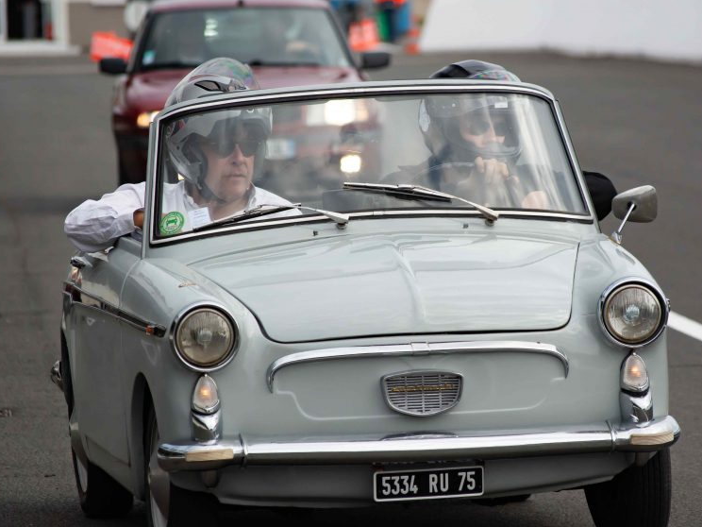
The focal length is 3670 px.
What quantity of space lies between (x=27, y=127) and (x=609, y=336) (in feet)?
127

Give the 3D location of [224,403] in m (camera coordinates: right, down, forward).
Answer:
(-0.37, 0.41, 10.75)

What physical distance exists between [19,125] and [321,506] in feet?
129

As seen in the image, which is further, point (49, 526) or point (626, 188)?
point (626, 188)

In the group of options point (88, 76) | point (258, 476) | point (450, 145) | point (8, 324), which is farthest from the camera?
point (88, 76)

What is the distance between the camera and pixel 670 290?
24.3 meters

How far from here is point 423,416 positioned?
35.5 feet

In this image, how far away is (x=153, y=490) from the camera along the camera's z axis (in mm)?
11286

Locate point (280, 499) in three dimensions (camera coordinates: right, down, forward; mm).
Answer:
(-208, 696, 10850)

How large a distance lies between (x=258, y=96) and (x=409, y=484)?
240 centimetres

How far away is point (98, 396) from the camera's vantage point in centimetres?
1270

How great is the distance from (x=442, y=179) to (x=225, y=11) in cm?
1957

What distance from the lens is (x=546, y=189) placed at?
12859 millimetres

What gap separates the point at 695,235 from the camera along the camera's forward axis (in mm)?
29130

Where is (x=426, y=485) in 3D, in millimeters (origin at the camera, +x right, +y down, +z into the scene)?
(222, 658, 10867)

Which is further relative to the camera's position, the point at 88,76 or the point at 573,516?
the point at 88,76

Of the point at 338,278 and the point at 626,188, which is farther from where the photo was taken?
the point at 626,188

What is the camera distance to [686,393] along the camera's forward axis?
1786 centimetres

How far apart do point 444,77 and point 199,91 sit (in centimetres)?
92

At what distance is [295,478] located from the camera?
10.8m

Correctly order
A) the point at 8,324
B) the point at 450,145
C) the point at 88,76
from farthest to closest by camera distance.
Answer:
the point at 88,76, the point at 8,324, the point at 450,145

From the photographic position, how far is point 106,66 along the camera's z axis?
33329 millimetres

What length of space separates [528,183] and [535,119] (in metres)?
0.32
